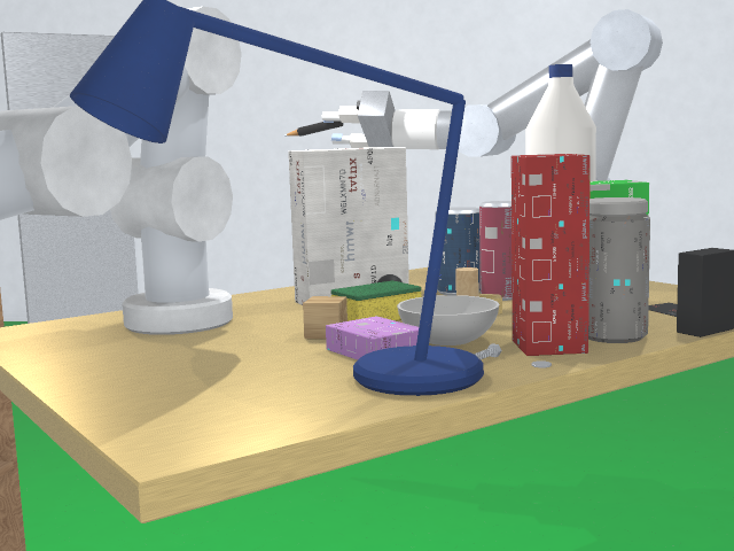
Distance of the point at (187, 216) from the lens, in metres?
1.069 meters

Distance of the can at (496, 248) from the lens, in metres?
1.213 meters

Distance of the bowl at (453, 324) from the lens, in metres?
0.949 meters

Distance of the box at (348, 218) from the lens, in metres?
1.217 meters

